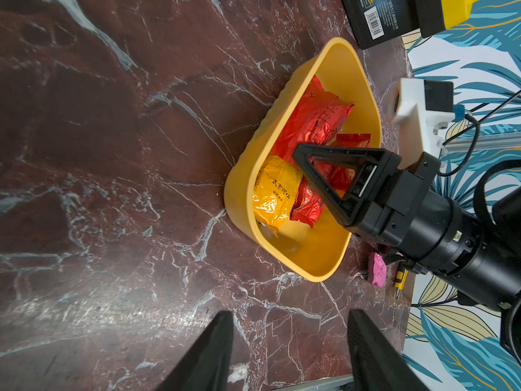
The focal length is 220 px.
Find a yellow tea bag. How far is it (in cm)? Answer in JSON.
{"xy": [278, 180], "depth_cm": 21.8}
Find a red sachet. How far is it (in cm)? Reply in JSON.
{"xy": [319, 114], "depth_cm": 24.5}
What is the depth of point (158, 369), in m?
0.190
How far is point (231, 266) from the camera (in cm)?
23.5
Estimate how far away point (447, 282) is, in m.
0.179
